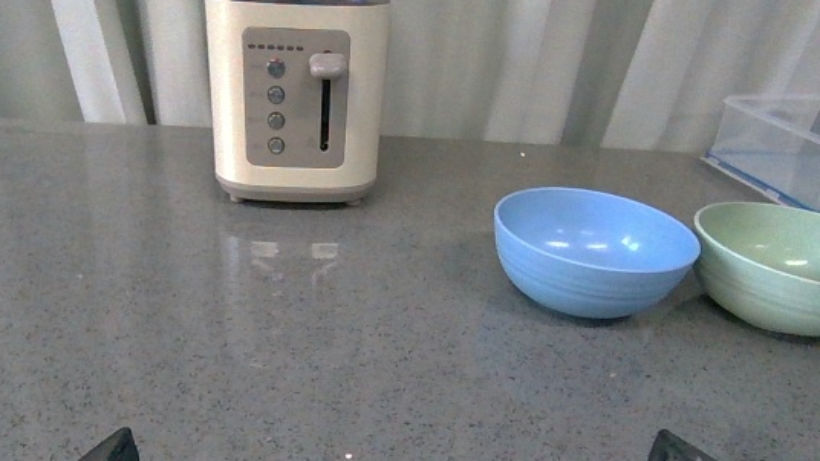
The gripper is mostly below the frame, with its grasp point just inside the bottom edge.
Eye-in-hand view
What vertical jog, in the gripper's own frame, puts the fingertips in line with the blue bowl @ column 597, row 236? Down 10.8 centimetres.
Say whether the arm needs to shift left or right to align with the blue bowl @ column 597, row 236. Right.
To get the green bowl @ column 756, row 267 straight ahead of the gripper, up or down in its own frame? Down.
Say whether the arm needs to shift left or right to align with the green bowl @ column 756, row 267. Right.
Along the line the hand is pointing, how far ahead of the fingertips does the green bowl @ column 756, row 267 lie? 26.9 centimetres.
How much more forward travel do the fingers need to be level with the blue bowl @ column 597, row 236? 36.4 centimetres.
